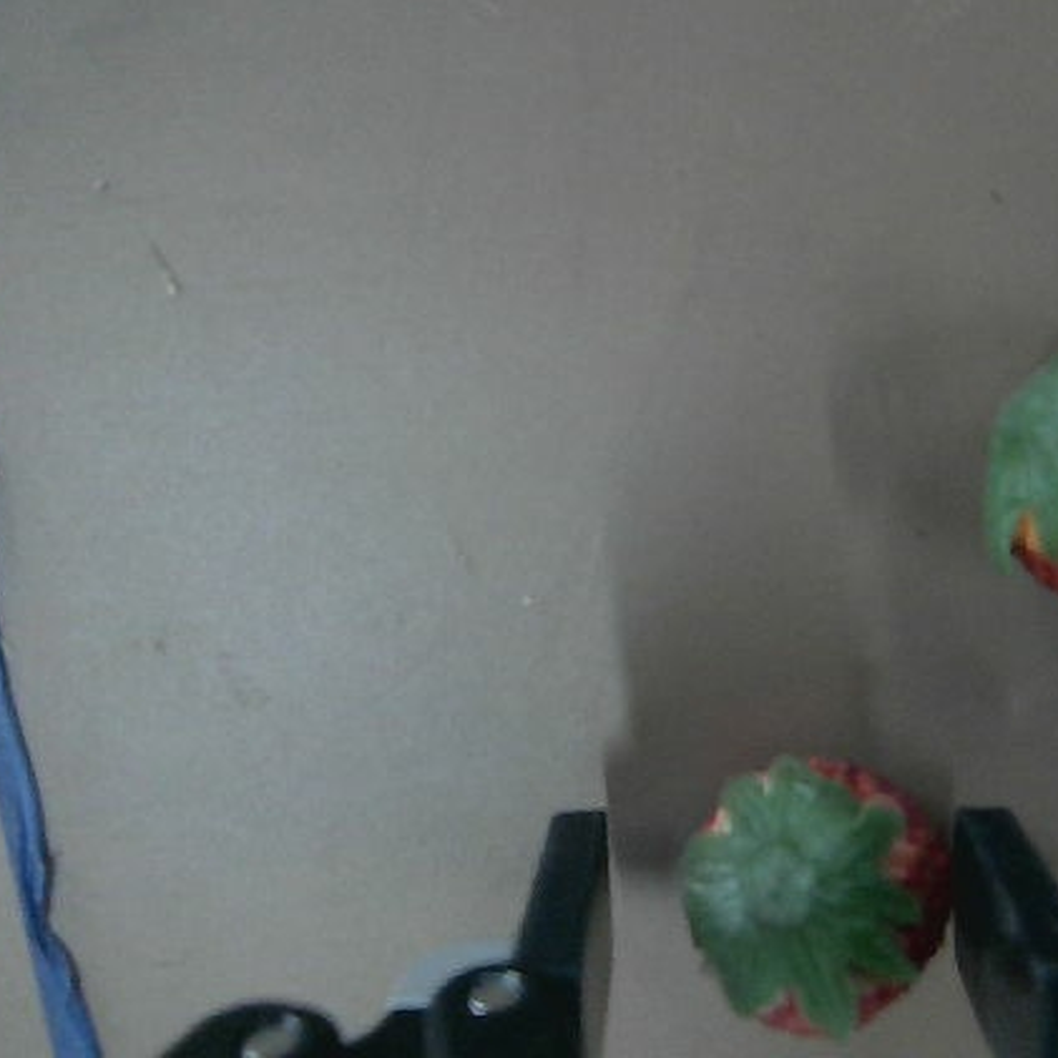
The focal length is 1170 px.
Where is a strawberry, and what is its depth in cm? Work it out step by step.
Position in the image: (815, 870)
Endpoints: (704, 828), (921, 966)
Size in pixels = √((921 − 704)² + (966 − 828)²) = 257 px
Actual size ≈ 2.8 cm
Depth = focal length × actual size ÷ size in pixels = 1170 × 2.8 ÷ 257 = 12.7 cm
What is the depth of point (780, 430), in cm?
14.5
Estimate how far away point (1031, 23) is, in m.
0.133
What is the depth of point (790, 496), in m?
0.147
